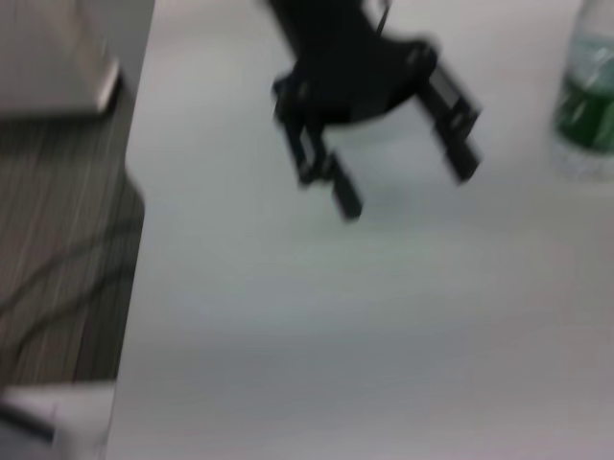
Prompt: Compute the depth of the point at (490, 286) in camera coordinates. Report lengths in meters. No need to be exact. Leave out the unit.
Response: 0.36

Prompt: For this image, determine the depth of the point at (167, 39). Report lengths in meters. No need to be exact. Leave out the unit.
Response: 0.56

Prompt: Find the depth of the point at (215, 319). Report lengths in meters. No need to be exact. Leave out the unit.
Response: 0.38

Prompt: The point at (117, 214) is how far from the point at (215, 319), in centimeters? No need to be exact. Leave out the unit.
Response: 137

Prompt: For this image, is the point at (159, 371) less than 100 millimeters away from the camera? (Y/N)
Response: N

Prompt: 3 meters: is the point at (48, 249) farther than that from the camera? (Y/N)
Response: N

